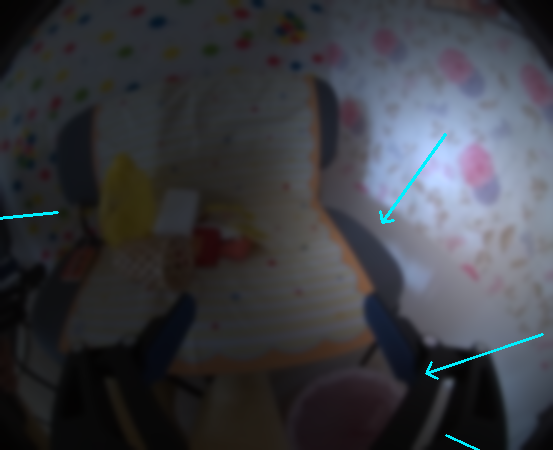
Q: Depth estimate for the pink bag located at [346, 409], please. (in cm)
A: 39.3 centimeters.
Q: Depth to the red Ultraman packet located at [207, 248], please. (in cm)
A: 37.2 centimeters.
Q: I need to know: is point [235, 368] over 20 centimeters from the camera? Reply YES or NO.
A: YES.
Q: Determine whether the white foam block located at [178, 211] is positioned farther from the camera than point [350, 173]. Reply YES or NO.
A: NO.
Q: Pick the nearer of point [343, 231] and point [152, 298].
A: Point [152, 298].
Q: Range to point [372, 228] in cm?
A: 76.5 centimeters.
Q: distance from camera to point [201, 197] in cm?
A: 49.2 centimeters.
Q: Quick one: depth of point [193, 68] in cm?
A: 45.9 centimeters.
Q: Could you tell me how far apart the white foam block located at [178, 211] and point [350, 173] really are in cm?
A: 66.0 centimeters.
